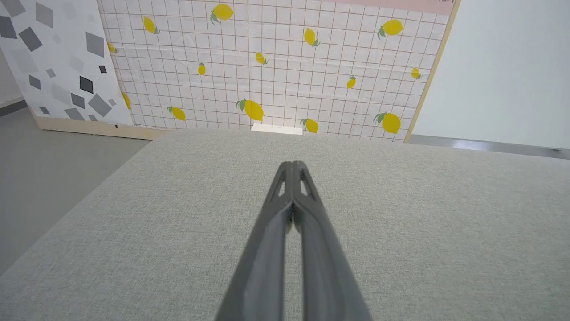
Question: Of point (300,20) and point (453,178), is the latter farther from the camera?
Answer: No.

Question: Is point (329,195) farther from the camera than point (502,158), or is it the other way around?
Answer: Point (502,158) lies farther out.

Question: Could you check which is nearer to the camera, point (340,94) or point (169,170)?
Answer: That's point (169,170).

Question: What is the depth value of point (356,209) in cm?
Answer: Depth: 26.5 cm.

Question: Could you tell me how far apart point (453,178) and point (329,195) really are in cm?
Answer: roughly 21.2 cm

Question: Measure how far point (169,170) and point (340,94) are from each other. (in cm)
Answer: I'd say 73.9 cm.

